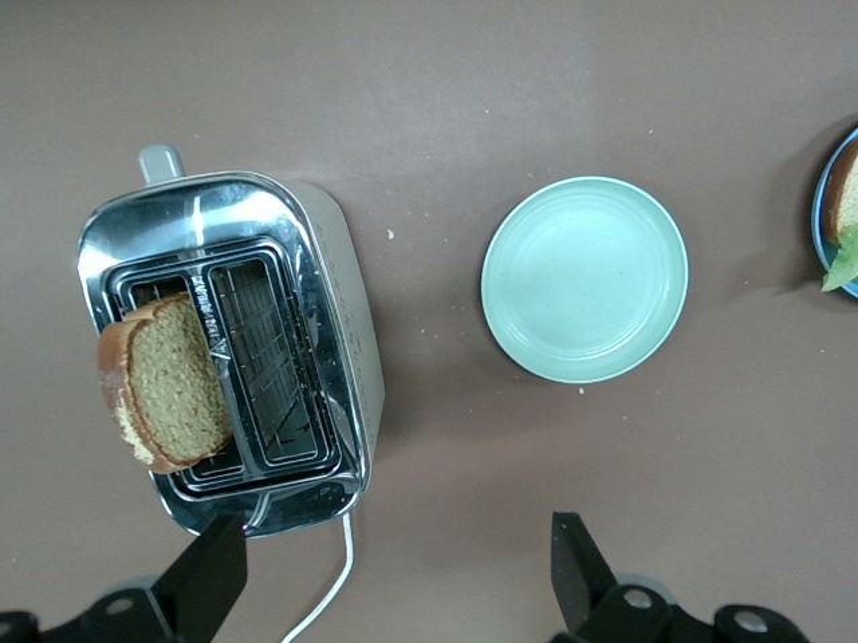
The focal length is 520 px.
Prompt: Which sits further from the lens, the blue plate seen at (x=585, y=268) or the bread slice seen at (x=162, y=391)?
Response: The blue plate

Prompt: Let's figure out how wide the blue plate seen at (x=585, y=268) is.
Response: 198 millimetres

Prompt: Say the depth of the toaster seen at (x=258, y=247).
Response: 320 millimetres

